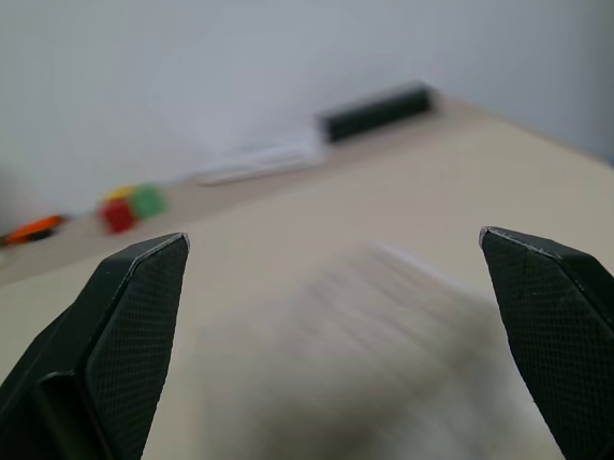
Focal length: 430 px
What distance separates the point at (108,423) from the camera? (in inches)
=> 2.4 inches
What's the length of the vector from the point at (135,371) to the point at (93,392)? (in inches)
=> 0.5 inches
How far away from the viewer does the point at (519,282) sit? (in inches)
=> 3.4 inches
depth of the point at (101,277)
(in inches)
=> 2.8 inches
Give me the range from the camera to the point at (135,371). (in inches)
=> 2.7 inches
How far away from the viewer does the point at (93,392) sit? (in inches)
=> 2.3 inches
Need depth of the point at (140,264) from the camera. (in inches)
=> 2.9 inches
